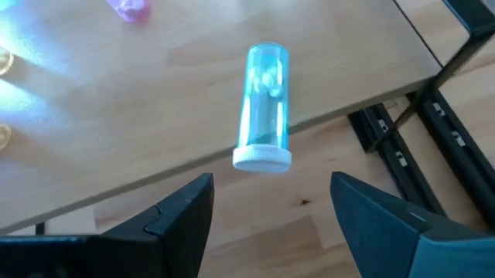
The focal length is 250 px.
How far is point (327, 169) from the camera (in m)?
0.268
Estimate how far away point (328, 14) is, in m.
0.150
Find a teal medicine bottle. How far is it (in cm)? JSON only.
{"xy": [261, 155], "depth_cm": 11.1}
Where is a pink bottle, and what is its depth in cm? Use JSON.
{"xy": [134, 11], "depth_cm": 17.8}
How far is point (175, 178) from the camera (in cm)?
30.0
